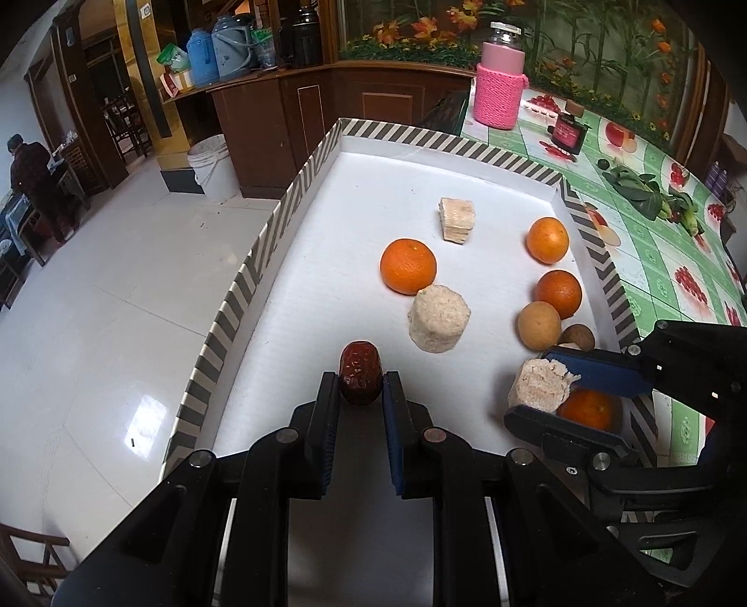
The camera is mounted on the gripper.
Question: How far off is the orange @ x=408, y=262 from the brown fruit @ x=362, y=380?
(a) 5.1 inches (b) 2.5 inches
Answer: b

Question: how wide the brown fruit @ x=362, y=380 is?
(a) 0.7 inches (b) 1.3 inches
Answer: a

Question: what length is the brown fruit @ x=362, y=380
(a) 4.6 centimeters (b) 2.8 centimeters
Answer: b

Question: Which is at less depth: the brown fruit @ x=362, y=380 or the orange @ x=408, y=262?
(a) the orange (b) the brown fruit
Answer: b

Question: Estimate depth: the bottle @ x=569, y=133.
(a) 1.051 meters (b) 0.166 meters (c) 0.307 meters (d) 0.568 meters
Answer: c

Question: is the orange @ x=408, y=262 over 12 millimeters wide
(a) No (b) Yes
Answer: b

